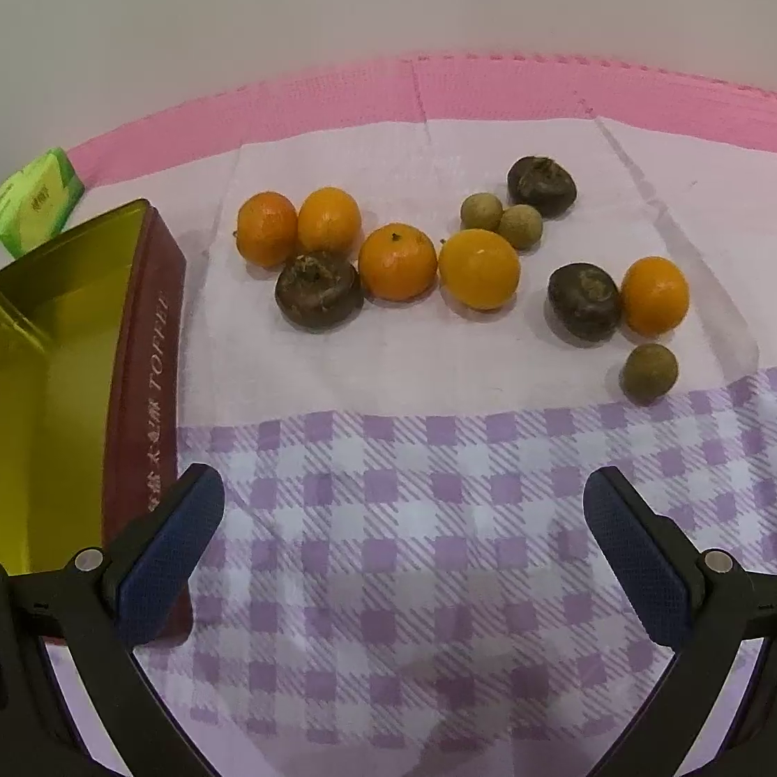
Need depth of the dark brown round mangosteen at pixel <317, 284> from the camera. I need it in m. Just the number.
0.201
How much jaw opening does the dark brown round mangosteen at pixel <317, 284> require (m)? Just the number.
0.040
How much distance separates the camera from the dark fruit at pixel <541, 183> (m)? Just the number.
0.229
